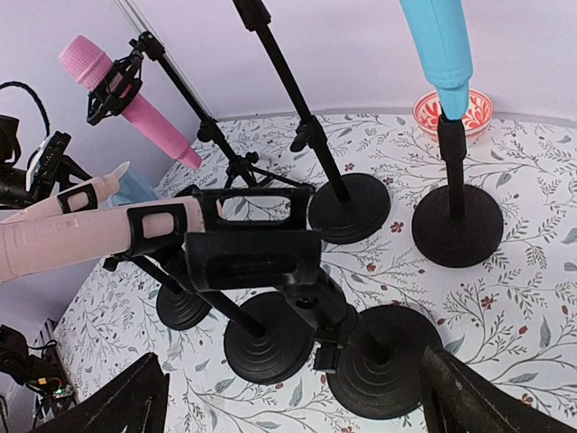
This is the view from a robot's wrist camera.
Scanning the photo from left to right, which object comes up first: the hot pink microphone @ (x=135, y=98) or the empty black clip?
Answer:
The hot pink microphone
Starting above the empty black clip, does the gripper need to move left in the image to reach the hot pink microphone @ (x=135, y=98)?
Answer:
Yes
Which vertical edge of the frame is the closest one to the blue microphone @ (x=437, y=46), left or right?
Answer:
Right
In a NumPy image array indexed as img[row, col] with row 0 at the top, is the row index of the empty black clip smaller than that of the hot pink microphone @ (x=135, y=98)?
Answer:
No
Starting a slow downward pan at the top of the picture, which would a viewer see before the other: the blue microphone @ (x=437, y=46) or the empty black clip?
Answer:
The blue microphone
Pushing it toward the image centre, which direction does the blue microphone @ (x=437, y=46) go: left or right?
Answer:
Left
